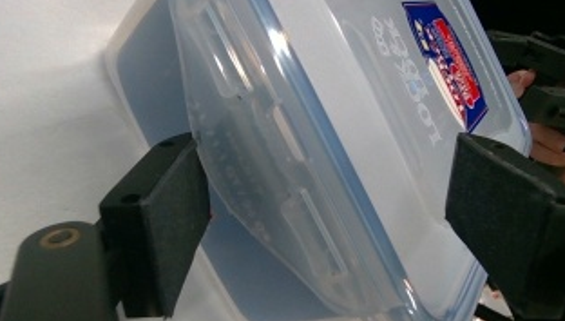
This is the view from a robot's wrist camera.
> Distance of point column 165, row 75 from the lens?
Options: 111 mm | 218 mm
111 mm
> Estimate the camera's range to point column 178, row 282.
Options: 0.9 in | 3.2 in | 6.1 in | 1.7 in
3.2 in
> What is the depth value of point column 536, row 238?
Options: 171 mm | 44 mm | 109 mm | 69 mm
69 mm
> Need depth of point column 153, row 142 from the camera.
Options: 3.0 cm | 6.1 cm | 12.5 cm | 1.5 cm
12.5 cm
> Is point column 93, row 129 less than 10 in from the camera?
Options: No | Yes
Yes
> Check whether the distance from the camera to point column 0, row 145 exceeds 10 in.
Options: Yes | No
No
